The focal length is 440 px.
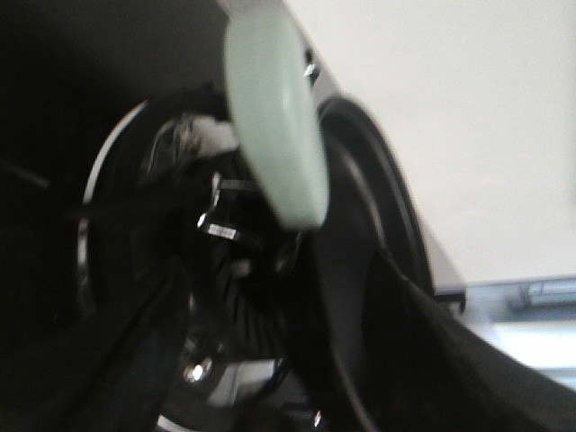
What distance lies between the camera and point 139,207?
0.438ft

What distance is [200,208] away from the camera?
0.13 metres

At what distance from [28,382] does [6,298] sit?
0.303 ft

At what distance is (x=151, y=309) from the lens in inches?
3.52

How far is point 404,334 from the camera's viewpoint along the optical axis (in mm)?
97

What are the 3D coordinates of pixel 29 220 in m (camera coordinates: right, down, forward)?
(-0.088, 0.008, 0.150)

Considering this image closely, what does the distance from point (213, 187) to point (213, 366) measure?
0.330 feet

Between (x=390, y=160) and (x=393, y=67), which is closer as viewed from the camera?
(x=390, y=160)

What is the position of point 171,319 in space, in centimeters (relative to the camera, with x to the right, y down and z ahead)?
(-2.7, 2.8, 10.0)

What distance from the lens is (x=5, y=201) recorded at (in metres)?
0.14

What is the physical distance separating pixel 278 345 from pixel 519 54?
397 mm

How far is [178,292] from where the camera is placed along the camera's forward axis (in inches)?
4.15

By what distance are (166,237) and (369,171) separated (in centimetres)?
13.6

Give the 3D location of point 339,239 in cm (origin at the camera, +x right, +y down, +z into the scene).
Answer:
(2.8, 2.4, 24.3)

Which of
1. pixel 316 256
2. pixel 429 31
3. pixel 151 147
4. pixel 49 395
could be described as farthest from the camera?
pixel 429 31

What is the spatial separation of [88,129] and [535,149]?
588mm

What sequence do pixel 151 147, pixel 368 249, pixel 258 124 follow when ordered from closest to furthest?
1. pixel 258 124
2. pixel 151 147
3. pixel 368 249

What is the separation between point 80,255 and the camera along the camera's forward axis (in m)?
0.16

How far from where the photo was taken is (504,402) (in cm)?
6.4

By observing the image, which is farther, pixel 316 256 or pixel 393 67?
pixel 393 67

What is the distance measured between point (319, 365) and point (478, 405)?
0.278 ft

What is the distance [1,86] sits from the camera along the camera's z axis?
15.0 centimetres
